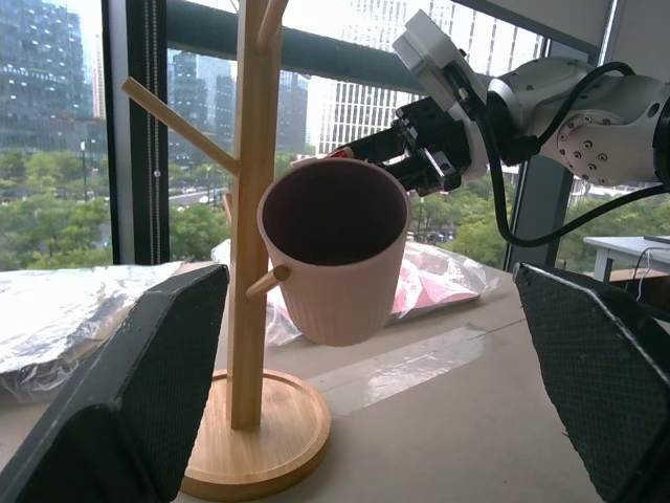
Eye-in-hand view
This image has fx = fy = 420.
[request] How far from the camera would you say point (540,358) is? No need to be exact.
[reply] About 3 inches.
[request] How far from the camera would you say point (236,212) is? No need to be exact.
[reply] About 10 inches.
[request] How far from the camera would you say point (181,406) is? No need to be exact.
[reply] About 3 inches.
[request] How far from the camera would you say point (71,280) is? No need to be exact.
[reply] About 18 inches.
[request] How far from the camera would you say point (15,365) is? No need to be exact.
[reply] About 12 inches.
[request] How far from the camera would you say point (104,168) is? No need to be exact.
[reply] About 33 inches.
